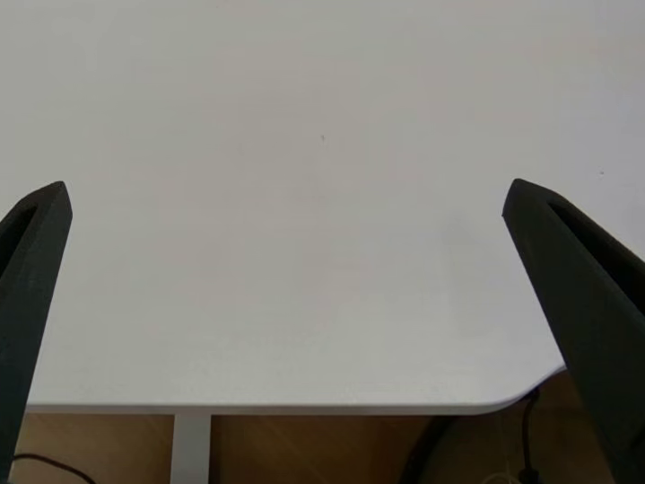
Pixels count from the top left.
farther from camera (pixel (178, 188) vs pixel (246, 453)): pixel (246, 453)
distance camera to pixel (80, 60): 15.6 inches
pixel (562, 136) depth (from camera): 14.4 inches
pixel (500, 189) z-depth: 13.6 inches
distance camera to pixel (145, 62): 15.6 inches
